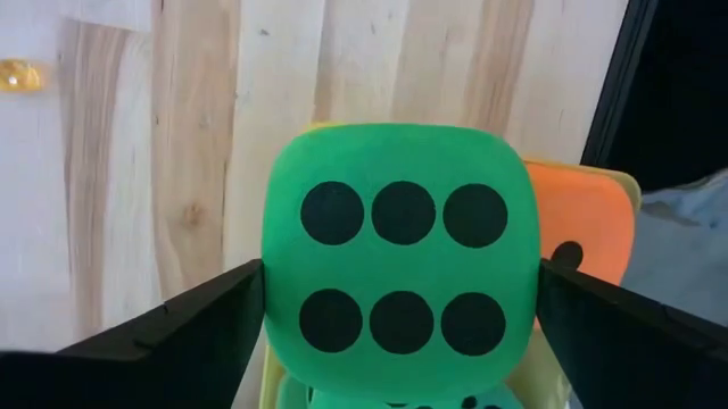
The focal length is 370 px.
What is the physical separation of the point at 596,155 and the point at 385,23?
0.172 meters

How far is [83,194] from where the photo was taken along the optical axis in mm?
206

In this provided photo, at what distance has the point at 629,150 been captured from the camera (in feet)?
1.649

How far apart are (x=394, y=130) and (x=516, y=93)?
0.563 feet

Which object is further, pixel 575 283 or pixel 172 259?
pixel 172 259

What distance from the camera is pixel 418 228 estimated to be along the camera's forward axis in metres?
0.095

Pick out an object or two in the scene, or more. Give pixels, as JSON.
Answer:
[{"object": "orange-red die", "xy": [586, 228]}]

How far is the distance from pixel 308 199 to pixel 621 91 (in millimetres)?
248

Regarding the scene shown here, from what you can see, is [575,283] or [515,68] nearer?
[575,283]

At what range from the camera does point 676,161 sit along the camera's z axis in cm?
51.6

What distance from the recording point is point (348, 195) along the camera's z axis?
0.311ft

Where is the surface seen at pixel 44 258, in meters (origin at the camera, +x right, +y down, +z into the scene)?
(-0.187, 0.029, 0.211)

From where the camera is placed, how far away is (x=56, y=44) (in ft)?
0.601

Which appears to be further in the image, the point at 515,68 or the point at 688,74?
the point at 688,74

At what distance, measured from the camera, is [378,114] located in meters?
0.222

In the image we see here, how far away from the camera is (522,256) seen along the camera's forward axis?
0.315ft

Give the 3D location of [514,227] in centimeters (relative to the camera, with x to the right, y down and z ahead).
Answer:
(3.8, 0.5, 9.5)

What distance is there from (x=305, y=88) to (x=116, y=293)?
17.1 centimetres
